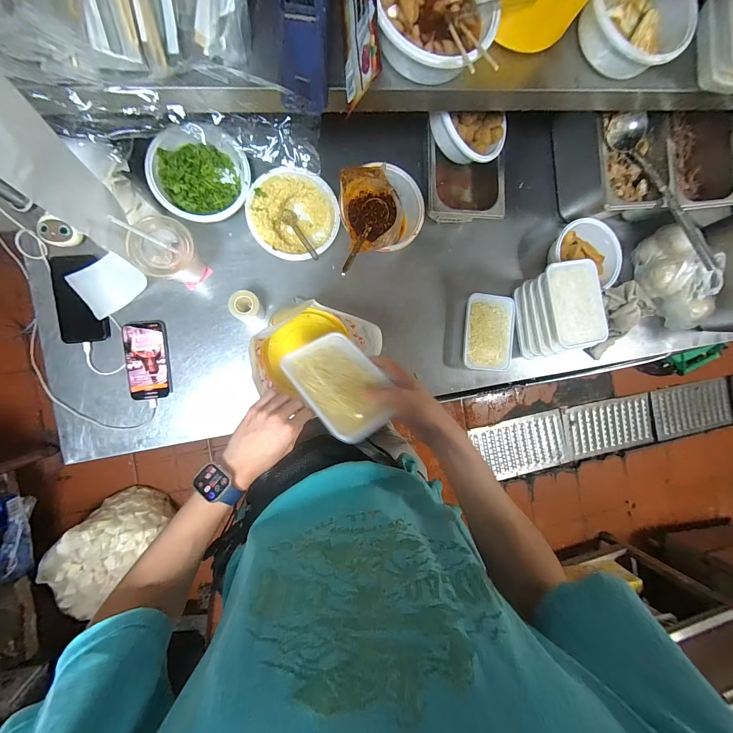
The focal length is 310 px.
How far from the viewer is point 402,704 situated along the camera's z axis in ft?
0.636

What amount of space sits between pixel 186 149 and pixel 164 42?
223mm

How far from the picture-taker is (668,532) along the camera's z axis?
5.296ft

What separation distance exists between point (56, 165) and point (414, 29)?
478 mm

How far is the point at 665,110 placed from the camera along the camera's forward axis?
1.963 ft

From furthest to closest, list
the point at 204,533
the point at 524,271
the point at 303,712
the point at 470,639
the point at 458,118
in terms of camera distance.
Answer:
the point at 524,271
the point at 458,118
the point at 204,533
the point at 470,639
the point at 303,712

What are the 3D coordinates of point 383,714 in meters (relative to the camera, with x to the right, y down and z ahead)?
(0.010, 0.213, 0.191)

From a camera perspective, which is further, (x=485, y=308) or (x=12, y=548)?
(x=12, y=548)

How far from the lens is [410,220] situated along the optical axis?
661mm

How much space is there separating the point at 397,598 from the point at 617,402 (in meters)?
1.978

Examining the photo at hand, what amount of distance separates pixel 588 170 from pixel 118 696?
1.014 metres

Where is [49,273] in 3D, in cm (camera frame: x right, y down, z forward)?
(-57.3, -16.8, 56.0)

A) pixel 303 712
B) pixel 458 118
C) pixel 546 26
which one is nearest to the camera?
pixel 303 712

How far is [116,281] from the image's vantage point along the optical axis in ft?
1.887

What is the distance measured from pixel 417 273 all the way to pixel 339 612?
0.600 metres

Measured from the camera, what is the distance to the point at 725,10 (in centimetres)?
47.5

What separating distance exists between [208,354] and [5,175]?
34.5 cm

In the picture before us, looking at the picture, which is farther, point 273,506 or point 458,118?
point 458,118

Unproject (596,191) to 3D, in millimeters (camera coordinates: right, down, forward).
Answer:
(465, -353, 627)

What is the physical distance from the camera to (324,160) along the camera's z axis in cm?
70.6

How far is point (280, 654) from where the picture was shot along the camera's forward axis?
22.3 centimetres

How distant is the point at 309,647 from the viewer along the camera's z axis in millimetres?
229

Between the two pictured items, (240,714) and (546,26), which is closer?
(240,714)
